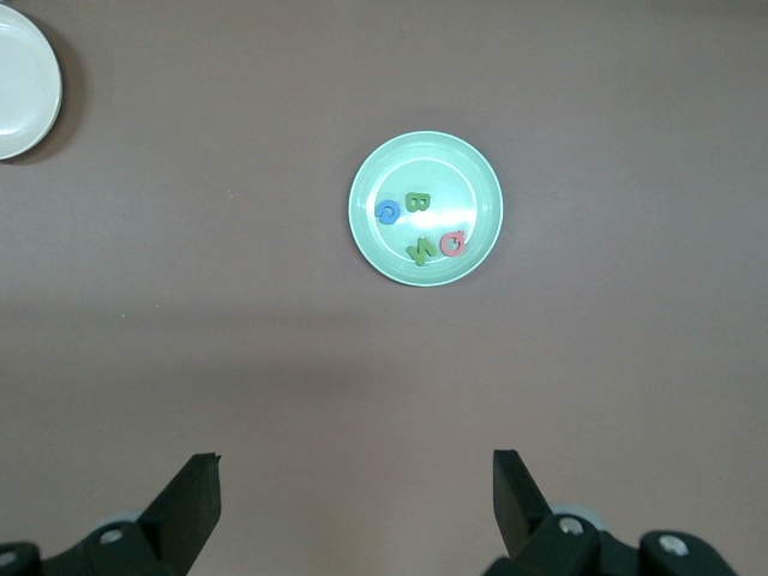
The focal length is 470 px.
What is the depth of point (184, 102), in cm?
61.7
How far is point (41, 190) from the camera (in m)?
0.630
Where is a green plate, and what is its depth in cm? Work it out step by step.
Pixel: (425, 198)
Edges: (426, 131), (426, 286)
Apparent size = 286 - 131 = 155 px
True size ≈ 19.9 cm
Depth = focal length × true size / apparent size = 470 × 19.9 / 155 = 60.3 cm
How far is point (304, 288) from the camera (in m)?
0.632
